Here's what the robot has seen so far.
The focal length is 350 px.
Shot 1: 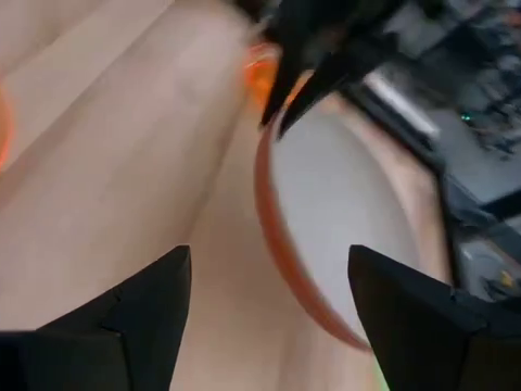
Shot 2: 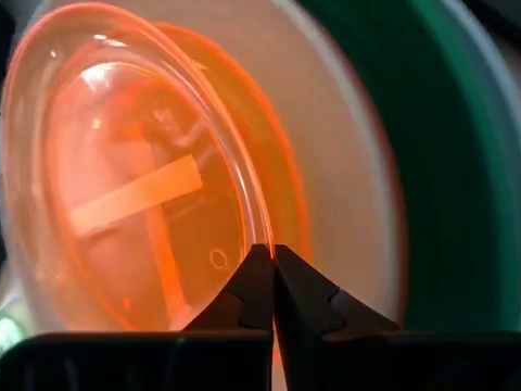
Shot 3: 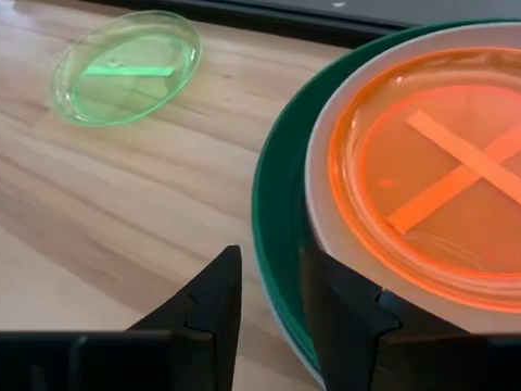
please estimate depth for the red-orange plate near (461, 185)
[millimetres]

181mm

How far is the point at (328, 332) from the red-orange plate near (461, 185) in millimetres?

136mm

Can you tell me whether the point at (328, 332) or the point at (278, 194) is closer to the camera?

The point at (328, 332)

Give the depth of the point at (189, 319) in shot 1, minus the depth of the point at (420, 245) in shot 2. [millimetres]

129mm

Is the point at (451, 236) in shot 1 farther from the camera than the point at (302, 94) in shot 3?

Yes

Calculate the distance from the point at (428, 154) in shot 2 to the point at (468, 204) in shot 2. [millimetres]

21mm

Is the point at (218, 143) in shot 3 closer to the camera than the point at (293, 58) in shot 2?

No

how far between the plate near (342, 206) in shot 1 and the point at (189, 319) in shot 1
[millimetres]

160mm

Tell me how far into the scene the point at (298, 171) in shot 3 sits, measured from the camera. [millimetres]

214mm

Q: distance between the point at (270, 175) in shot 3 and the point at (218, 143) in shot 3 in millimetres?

92mm

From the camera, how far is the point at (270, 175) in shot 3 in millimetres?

211mm

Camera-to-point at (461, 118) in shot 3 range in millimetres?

203mm

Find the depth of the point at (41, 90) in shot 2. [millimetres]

165mm

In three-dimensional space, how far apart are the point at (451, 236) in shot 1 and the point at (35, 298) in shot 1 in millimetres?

577mm

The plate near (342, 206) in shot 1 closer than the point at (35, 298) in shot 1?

No

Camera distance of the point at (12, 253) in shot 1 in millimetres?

208mm

